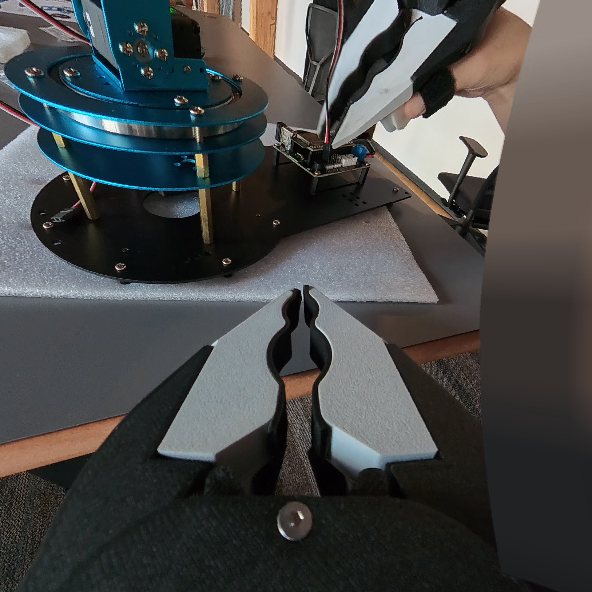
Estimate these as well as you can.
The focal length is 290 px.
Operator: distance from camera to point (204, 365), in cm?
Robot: 8.7 centimeters
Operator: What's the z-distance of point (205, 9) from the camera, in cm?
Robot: 402.5 centimeters
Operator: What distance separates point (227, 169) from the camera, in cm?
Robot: 16.8 centimeters
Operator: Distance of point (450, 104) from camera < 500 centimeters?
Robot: Yes
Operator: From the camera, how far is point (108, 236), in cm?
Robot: 18.0 centimeters
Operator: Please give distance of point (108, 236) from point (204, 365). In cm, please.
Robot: 13.6 centimeters
